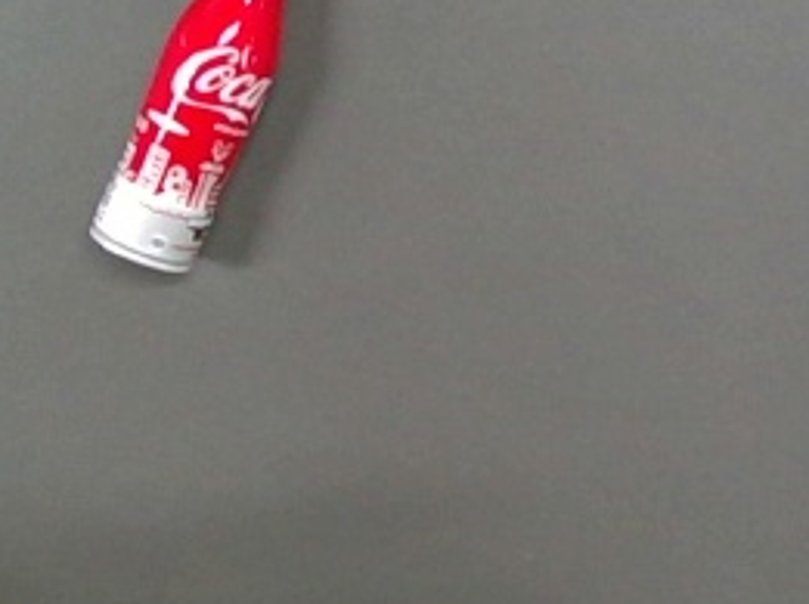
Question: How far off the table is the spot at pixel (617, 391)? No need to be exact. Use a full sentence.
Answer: Measured up from the table, the spot at pixel (617, 391) is at 0 cm.

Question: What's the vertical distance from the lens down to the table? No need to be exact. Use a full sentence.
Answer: The lens's height over the table is 63 cm.

